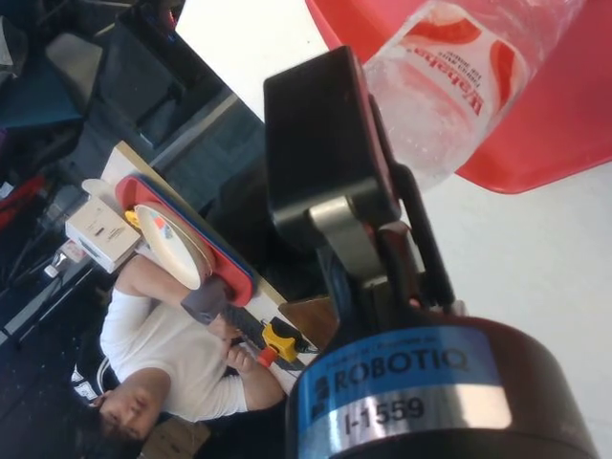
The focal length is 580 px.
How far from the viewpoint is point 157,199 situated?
1.23m

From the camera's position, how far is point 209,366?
74.81 inches

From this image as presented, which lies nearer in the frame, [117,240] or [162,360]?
[117,240]

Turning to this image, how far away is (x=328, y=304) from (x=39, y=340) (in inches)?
141.59

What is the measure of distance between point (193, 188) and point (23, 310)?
5.611 feet

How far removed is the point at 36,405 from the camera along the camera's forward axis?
4.08 meters

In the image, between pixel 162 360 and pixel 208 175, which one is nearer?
pixel 162 360

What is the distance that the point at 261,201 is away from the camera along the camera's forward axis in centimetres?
174.5

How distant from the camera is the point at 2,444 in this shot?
3.95 metres

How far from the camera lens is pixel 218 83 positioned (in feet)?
5.10

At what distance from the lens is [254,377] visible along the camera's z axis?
1.80m

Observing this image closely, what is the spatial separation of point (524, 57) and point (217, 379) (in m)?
1.78

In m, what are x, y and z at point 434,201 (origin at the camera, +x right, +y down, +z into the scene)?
(0.125, -0.038, 0.576)

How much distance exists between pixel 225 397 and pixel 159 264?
1.626 ft

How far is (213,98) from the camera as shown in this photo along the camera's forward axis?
1.65 metres

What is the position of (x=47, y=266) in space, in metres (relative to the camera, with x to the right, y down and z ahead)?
(-0.700, 0.071, 1.577)

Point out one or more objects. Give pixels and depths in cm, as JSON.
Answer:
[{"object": "white shirt", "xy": [163, 354], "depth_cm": 185.3}]
